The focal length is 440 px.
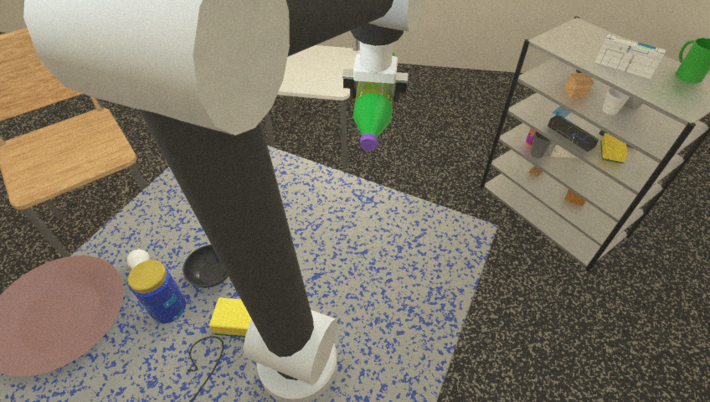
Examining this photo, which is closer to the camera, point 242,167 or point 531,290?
point 242,167

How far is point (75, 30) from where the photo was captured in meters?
0.244

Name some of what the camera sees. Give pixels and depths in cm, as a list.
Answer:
- plate (57, 313): 86.4 cm
- jar (156, 291): 77.4 cm
- sponge (230, 318): 81.7 cm

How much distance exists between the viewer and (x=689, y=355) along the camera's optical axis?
64.55 inches

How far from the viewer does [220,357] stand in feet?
2.643

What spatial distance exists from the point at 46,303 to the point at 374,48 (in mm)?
809

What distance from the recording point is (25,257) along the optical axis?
1.944 m

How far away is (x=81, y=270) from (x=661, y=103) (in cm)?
165.5

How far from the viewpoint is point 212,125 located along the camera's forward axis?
26.0cm

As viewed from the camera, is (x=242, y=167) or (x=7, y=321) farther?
(x=7, y=321)

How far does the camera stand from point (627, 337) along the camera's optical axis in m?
1.688

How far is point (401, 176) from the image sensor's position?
2.269m

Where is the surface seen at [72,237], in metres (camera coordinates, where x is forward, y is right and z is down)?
(2.017, -1.298, 0.167)

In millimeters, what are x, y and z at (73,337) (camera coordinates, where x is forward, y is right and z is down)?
(830, -533, 259)

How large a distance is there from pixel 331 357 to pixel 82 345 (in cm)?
46.3

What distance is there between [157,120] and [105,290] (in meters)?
0.744

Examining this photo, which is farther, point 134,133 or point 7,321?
point 134,133

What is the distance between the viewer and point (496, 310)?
176.5 centimetres
